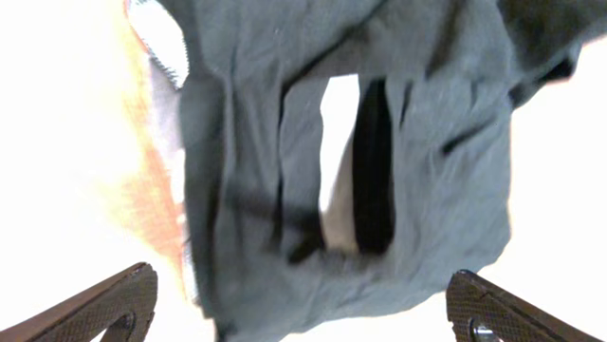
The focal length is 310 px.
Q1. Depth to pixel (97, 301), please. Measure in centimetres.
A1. approximately 6.8 cm

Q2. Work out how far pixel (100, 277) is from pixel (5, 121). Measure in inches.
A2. approximately 5.3 in

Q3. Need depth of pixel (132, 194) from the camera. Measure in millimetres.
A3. approximately 262 mm

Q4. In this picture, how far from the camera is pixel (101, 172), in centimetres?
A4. approximately 25.0 cm

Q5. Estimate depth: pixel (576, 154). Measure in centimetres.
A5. approximately 43.1 cm

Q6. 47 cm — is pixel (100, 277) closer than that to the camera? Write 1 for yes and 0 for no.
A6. 1

